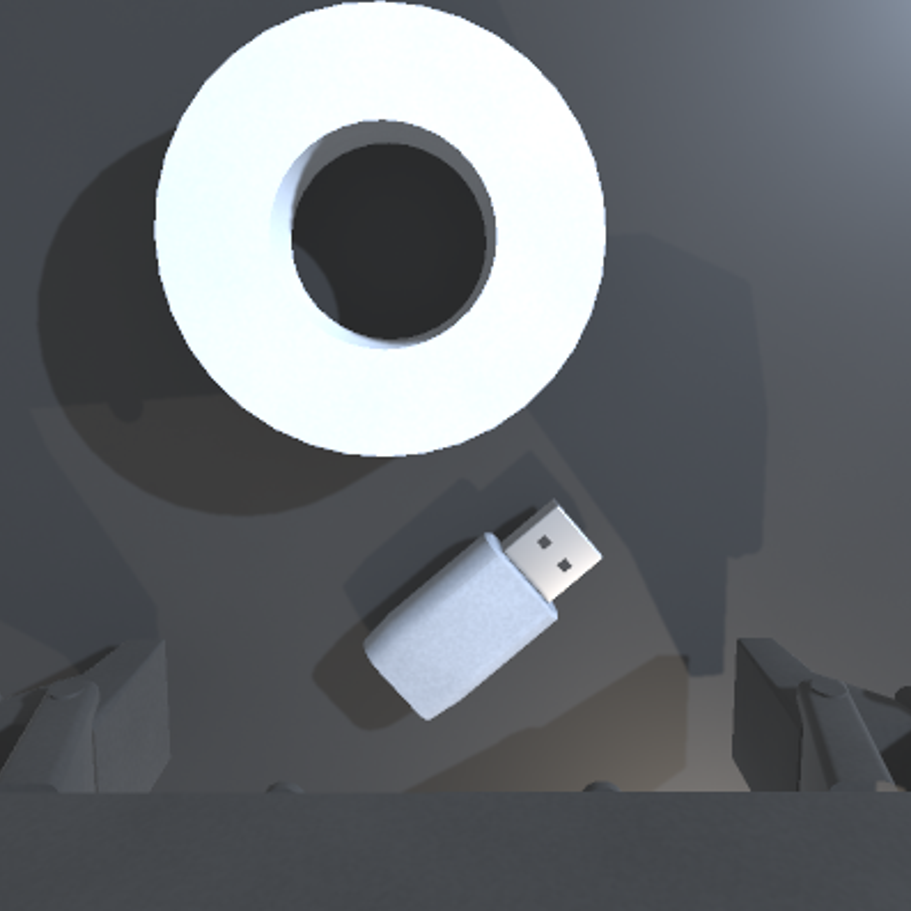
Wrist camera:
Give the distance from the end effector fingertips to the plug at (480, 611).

0.017 m

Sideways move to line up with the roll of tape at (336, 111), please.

left: 0.015 m

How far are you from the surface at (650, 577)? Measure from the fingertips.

0.040 m

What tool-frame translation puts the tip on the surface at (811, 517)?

right: 0.063 m / up: 0.029 m / forward: 0.010 m

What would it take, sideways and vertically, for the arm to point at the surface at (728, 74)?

right: 0.046 m / up: 0.104 m

